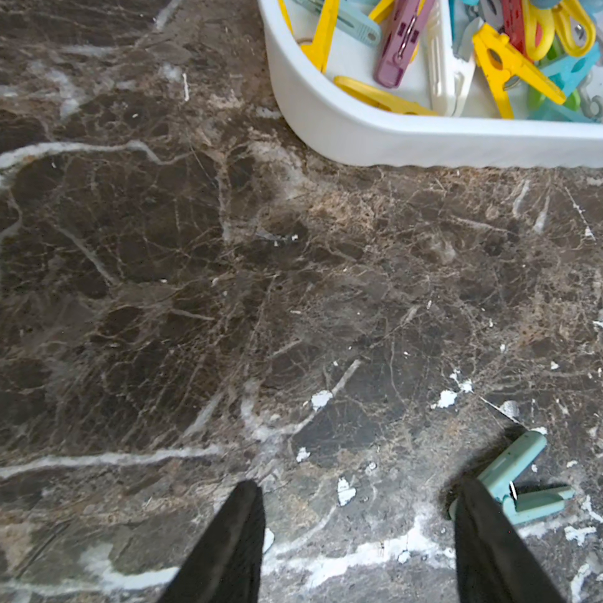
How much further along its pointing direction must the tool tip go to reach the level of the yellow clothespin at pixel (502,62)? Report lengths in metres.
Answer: around 0.170 metres
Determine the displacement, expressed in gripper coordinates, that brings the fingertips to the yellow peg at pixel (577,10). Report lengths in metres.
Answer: right: 0.112 metres / up: 0.102 metres / forward: 0.183 metres
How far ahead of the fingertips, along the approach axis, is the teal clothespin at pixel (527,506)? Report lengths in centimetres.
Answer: around 6.7 centimetres
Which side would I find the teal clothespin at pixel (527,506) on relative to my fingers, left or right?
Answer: right
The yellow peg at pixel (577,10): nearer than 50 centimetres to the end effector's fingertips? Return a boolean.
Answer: true
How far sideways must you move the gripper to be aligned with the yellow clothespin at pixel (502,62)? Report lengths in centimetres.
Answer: right: 7.3 centimetres
